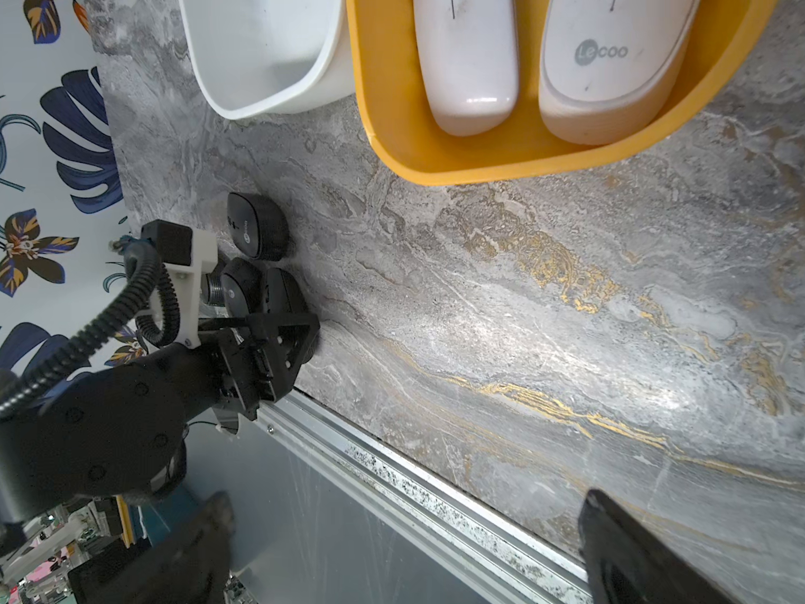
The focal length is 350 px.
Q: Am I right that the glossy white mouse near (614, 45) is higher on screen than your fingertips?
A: yes
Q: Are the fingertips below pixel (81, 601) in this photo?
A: no
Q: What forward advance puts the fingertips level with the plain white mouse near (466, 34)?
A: 6.1 inches
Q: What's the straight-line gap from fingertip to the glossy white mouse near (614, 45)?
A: 7.1 inches
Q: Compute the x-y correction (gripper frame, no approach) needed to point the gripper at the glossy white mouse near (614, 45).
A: 3.2 inches to the right, 4.5 inches up
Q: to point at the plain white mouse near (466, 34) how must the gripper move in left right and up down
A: 1.0 inches to the right, 4.9 inches up
